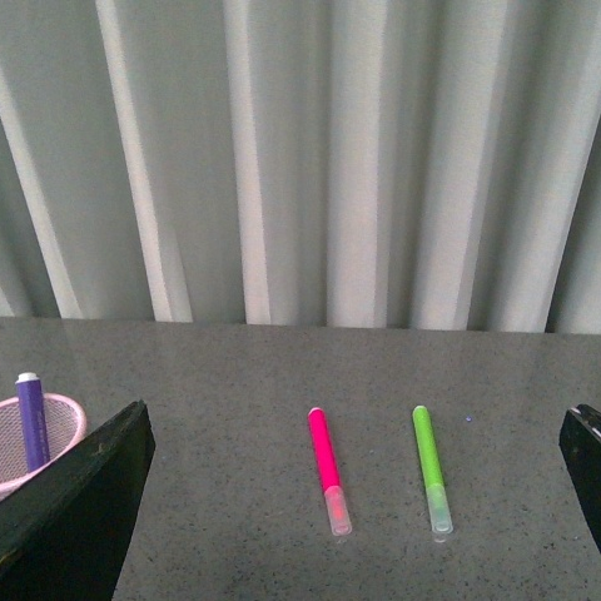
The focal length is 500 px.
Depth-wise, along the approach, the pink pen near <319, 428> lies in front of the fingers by 269mm.
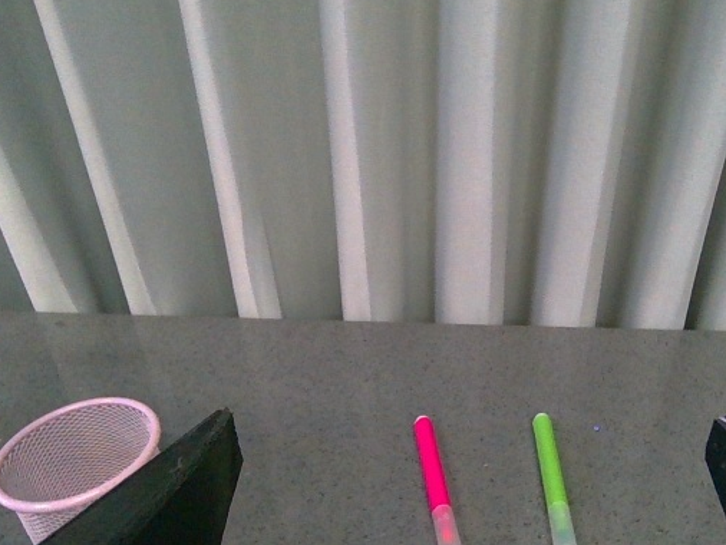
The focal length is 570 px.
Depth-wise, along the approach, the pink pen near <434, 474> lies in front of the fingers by 235mm.
